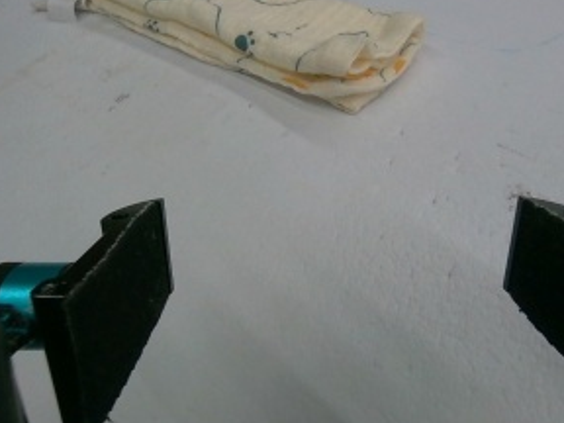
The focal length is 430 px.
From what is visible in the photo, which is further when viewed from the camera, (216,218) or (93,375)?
(216,218)

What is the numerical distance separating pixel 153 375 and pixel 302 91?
14.5cm

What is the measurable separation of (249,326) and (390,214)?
0.07m

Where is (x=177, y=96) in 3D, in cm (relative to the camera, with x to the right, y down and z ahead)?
(-6.0, -6.6, 24.6)

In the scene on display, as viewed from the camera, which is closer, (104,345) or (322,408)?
(104,345)

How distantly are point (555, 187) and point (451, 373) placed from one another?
8.9 centimetres

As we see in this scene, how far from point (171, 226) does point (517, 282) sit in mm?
139

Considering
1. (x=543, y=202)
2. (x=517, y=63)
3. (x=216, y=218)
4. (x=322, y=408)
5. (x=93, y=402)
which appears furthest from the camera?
(x=517, y=63)

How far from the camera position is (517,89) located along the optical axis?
0.664 feet

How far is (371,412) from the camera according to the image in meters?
0.13

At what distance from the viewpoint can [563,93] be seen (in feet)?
0.64

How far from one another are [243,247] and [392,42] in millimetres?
126

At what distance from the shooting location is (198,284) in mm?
169

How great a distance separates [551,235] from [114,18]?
12.71 inches

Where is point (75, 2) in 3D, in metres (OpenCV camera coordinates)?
(-0.156, -0.158, 0.322)

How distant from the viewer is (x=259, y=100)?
0.23 metres

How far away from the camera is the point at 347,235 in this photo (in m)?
0.17

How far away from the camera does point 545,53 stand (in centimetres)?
21.4

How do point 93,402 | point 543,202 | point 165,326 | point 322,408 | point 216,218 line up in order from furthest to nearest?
point 216,218
point 165,326
point 322,408
point 543,202
point 93,402

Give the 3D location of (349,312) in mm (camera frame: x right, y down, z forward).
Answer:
(24, 36, 151)

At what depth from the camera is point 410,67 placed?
22.6 cm

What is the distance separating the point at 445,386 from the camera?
0.430 ft

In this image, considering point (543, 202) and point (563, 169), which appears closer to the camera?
point (543, 202)
